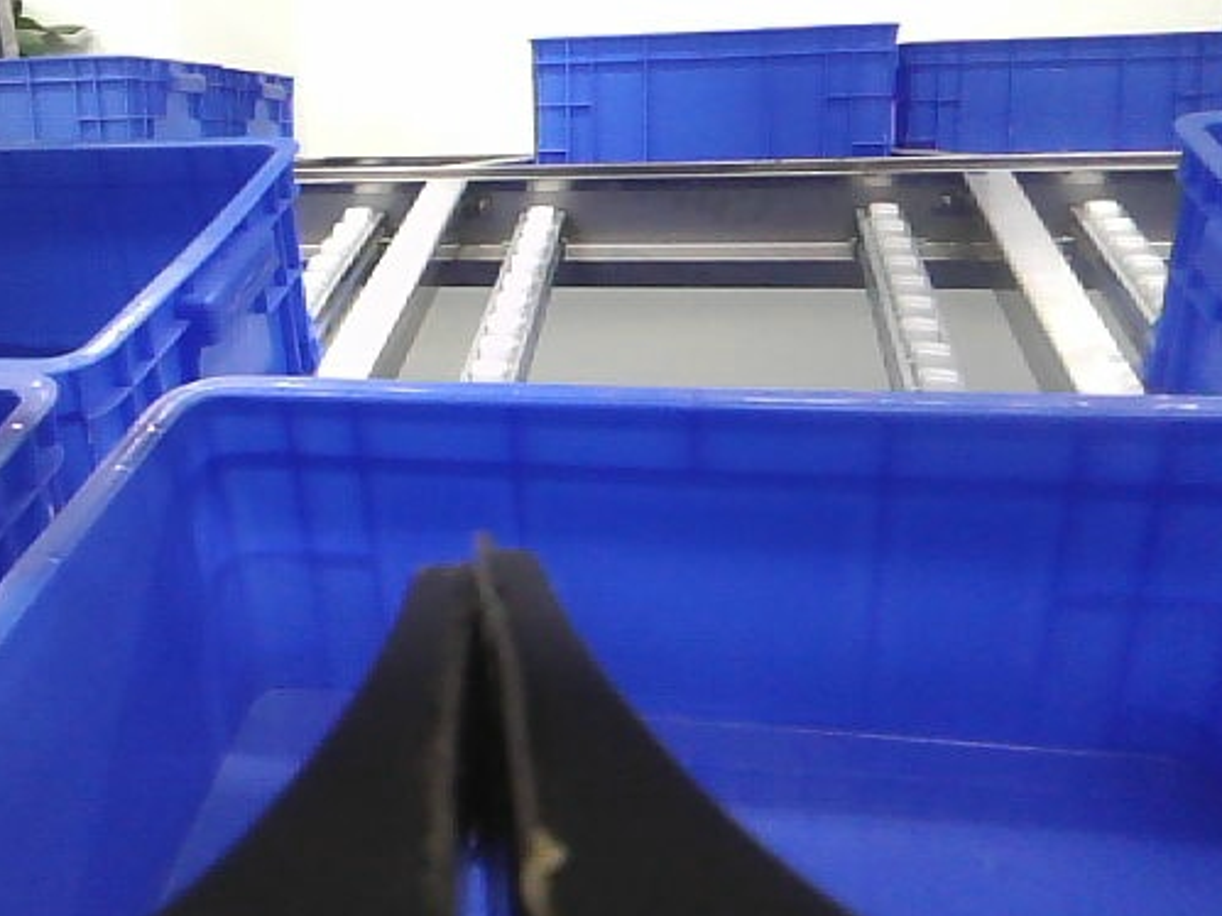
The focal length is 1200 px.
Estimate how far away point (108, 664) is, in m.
0.425
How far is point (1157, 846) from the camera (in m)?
0.451
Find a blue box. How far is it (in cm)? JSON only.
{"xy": [1024, 91], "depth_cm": 170.8}
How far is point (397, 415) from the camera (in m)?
0.479
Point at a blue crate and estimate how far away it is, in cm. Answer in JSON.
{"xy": [757, 91], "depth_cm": 145.3}
